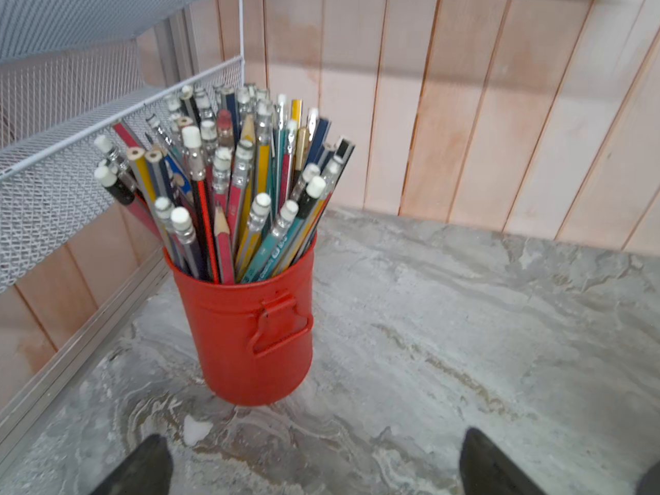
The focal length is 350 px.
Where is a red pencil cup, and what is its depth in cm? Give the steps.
Pixel: (252, 333)
Edges: (190, 329), (313, 319)
Apparent size = √((313 - 190)² + (329 - 319)²) = 123 px
Real size ≈ 7.7 cm
Distance from the camera = focal length · real size / apparent size = 350 · 7.7 / 123 = 21.9 cm
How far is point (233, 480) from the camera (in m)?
0.213
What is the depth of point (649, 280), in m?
0.360
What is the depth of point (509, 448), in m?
0.232
